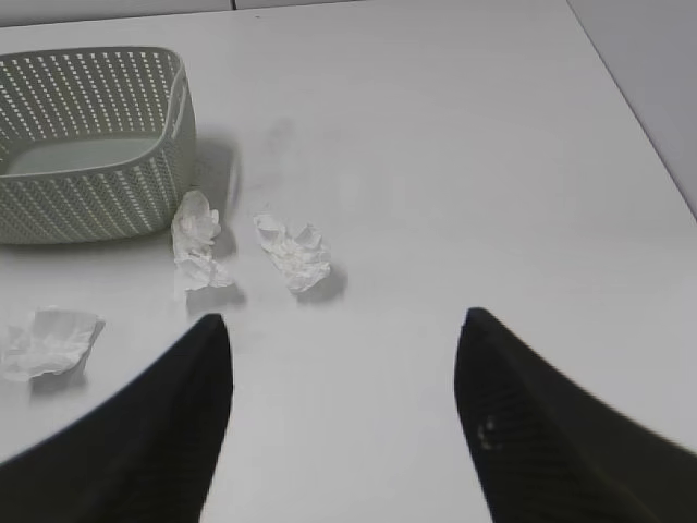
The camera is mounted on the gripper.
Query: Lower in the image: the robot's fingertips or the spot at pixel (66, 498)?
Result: the spot at pixel (66, 498)
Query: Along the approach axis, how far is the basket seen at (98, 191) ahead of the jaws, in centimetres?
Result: 25.3
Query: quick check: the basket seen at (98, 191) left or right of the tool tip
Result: left
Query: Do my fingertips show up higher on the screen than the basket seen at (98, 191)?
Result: no
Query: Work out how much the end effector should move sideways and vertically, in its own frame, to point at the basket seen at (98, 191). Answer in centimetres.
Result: left: 16.4, down: 4.7
